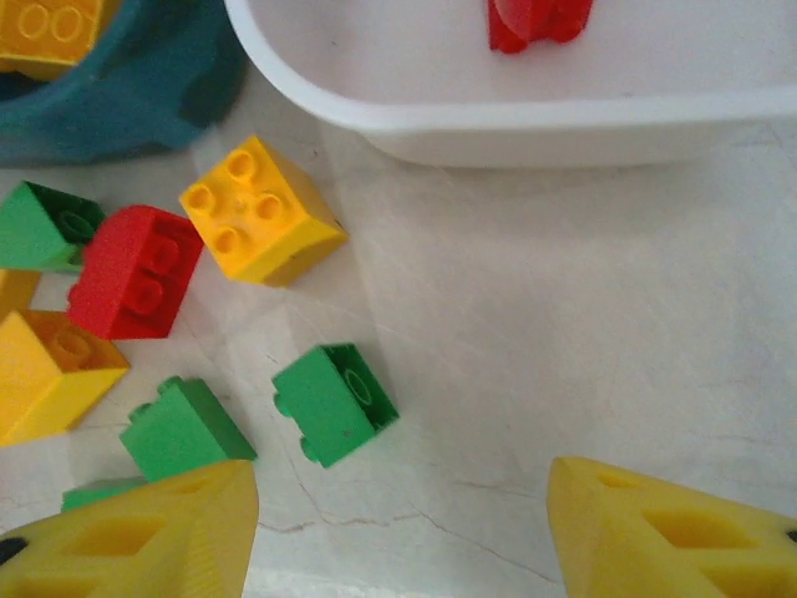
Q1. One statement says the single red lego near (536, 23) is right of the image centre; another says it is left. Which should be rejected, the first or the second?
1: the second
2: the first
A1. 1: the second

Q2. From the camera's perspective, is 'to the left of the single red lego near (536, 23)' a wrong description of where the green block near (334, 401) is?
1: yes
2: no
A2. 2: no

